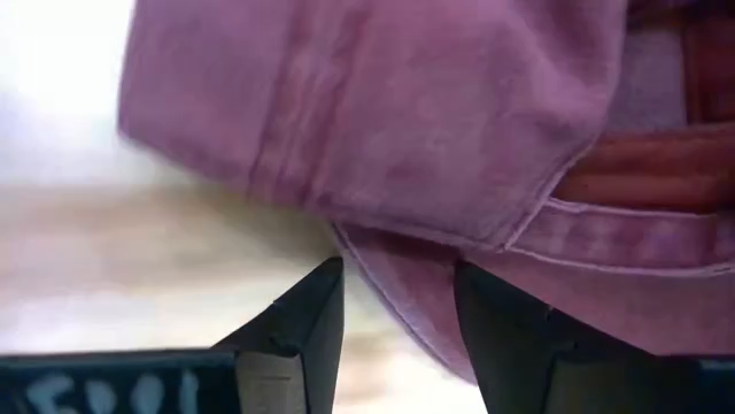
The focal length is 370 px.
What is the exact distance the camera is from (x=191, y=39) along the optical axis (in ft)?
0.298

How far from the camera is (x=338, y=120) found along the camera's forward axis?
0.101 metres

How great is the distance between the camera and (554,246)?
12.6 cm

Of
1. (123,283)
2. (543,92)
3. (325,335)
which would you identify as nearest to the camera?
(325,335)

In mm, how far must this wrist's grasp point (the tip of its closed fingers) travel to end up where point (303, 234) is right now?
38

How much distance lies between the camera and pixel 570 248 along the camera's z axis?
0.126 metres

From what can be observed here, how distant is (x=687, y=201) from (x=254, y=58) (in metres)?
0.143

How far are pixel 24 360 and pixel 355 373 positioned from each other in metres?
0.145

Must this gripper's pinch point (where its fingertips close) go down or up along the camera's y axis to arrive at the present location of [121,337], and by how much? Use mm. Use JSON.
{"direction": "down", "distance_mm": 29}

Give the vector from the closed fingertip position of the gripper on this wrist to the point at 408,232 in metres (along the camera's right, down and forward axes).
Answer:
(0.002, -0.012, 0.007)

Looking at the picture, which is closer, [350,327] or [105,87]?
[105,87]

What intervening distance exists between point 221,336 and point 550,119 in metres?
0.138

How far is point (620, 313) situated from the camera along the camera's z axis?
131 millimetres

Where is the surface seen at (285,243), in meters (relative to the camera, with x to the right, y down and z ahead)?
(-0.029, 0.011, 0.127)

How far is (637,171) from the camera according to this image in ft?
0.396

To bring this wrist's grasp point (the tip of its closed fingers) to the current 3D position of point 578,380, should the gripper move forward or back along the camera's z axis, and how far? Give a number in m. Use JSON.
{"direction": "back", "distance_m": 0.056}

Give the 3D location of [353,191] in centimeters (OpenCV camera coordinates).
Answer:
(-0.5, -0.5, 10.7)

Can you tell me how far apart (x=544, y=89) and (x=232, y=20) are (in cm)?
8.3

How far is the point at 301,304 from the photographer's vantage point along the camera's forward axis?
7.5 centimetres

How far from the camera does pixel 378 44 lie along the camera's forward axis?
9.5cm

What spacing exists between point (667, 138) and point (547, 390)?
0.102 meters

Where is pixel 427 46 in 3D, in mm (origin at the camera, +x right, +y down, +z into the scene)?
(15, -42, 96)

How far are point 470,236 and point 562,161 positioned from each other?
1.36 inches

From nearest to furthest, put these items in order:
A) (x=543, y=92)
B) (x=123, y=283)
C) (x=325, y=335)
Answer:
1. (x=325, y=335)
2. (x=543, y=92)
3. (x=123, y=283)

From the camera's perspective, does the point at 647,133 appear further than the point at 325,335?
Yes

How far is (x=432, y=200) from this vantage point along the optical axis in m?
0.110

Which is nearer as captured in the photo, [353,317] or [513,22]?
[513,22]
